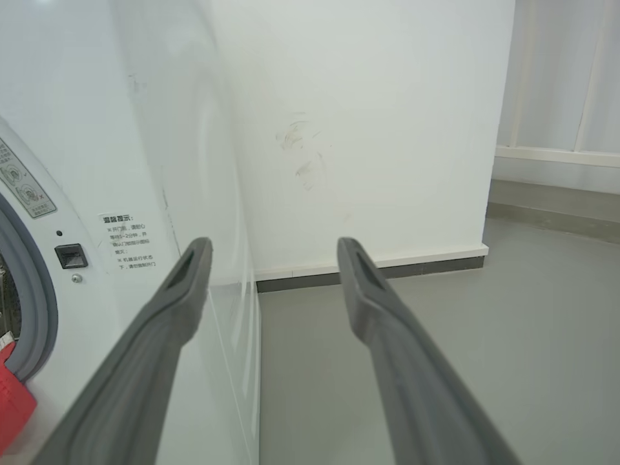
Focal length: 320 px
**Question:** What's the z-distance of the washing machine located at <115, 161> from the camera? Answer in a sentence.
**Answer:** Relative to the camera, the washing machine located at <115, 161> sits at a depth of 209 millimeters.

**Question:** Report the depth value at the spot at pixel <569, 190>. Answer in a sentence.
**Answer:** From where the picture was taken, the spot at pixel <569, 190> is about 1379 millimeters away.

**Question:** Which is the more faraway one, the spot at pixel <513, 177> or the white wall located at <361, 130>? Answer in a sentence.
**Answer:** As for the spot at pixel <513, 177> and the white wall located at <361, 130>, the farther away is the spot at pixel <513, 177>.

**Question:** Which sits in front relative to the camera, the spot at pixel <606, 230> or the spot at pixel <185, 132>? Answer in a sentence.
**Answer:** In this photo, of the spot at pixel <606, 230> and the spot at pixel <185, 132>, the one closer to the camera is the spot at pixel <185, 132>.

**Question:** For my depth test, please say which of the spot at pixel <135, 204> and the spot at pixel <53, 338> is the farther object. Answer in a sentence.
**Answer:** In terms of distance to the camera, between the spot at pixel <135, 204> and the spot at pixel <53, 338> the larger belongs to the spot at pixel <53, 338>.

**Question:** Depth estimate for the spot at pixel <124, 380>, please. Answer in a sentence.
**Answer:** From where the picture was taken, the spot at pixel <124, 380> is about 59 millimeters away.

